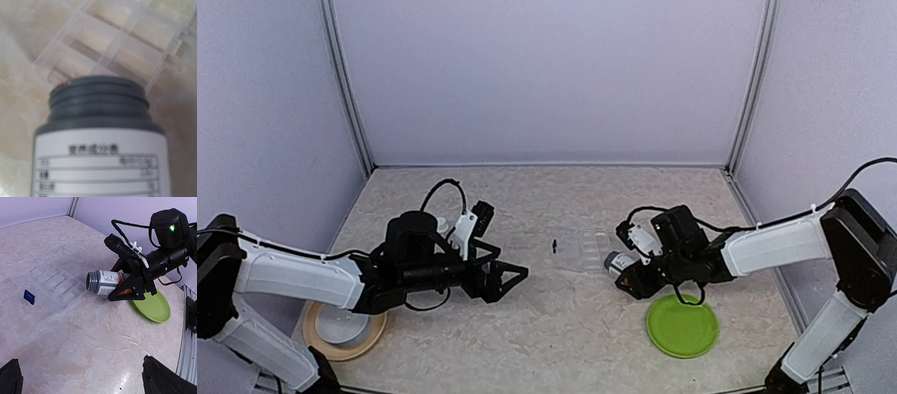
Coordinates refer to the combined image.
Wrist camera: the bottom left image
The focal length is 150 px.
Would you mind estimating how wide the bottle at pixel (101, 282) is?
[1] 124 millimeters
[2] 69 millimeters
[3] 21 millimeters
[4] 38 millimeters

2

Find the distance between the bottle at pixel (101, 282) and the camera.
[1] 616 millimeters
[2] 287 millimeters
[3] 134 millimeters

2

